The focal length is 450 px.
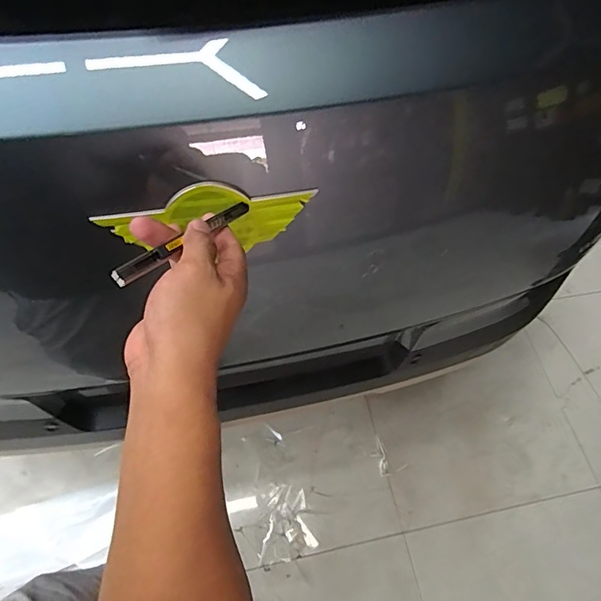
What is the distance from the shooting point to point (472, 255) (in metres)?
0.752

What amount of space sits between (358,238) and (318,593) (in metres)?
0.884

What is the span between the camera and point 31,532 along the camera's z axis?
3.711ft

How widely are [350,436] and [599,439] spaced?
0.727 m

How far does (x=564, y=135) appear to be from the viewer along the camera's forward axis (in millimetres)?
690

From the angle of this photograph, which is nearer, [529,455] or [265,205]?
[265,205]

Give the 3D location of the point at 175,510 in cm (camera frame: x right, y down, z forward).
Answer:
(-7.1, 11.9, 25.3)

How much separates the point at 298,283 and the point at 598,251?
1.314m

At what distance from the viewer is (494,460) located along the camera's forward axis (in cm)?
123.8

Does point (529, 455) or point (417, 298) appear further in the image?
point (529, 455)

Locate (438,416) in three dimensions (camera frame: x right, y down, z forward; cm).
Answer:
(39.5, 33.2, 127.8)

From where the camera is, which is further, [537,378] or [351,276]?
[537,378]

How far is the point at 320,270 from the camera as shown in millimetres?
743

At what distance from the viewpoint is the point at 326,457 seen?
1.241 m

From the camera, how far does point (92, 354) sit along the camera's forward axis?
654mm

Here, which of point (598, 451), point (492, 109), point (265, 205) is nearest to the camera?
point (265, 205)

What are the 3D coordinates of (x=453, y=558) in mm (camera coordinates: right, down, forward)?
(392, 659, 1141)

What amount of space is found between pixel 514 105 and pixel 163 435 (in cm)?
70.7

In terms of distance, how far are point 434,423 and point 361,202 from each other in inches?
31.27

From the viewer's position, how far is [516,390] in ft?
4.351

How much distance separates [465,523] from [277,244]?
0.946m

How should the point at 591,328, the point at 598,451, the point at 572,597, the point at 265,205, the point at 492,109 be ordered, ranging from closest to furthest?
the point at 265,205 → the point at 492,109 → the point at 572,597 → the point at 598,451 → the point at 591,328

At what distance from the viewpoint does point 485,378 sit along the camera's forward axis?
131.5cm
